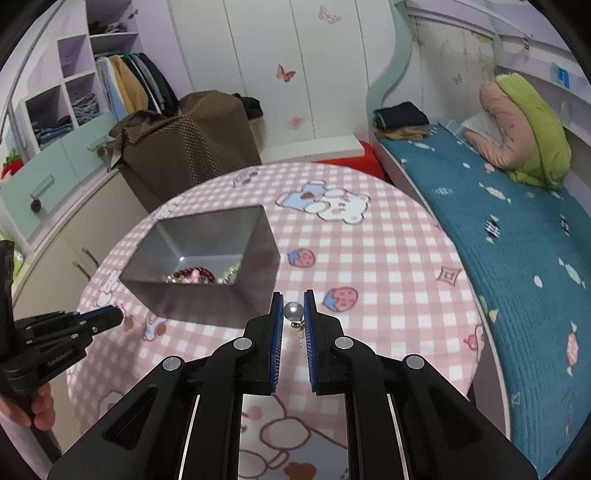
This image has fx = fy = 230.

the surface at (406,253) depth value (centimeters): 22.1
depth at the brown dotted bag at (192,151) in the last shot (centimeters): 76.3
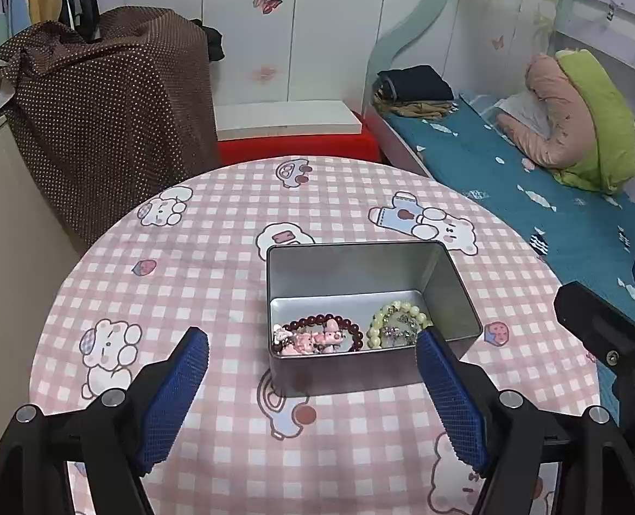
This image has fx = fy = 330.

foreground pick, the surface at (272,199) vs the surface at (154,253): surface at (154,253)
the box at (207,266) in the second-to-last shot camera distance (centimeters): 26.9
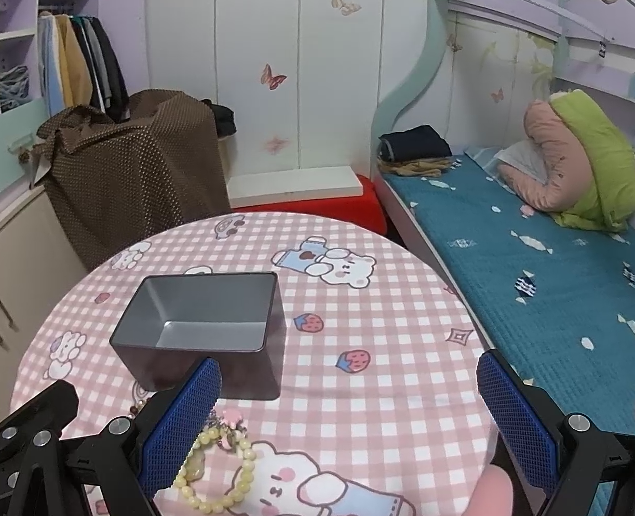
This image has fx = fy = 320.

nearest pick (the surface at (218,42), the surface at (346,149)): surface at (218,42)
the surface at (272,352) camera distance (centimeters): 24.6
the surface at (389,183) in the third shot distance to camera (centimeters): 142.1
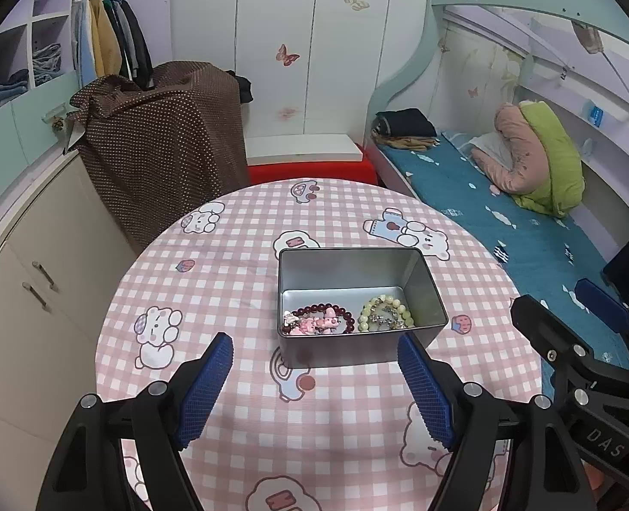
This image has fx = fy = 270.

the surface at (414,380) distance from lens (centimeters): 9.1
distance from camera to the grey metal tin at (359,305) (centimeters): 29.4
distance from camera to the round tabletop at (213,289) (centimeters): 30.3
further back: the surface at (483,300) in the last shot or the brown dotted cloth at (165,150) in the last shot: brown dotted cloth at (165,150) in the last shot
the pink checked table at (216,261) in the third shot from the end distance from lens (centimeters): 33.2
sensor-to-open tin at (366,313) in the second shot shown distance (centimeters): 29.7
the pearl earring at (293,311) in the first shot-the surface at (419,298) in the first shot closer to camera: pearl earring at (293,311) in the first shot
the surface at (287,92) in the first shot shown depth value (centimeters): 124.8
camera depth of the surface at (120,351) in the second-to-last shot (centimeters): 23.3
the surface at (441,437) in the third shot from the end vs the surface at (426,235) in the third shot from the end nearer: surface at (441,437) in the third shot from the end
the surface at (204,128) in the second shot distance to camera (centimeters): 103.8
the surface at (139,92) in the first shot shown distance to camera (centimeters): 83.0
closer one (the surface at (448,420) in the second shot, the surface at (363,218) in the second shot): surface at (448,420) in the second shot
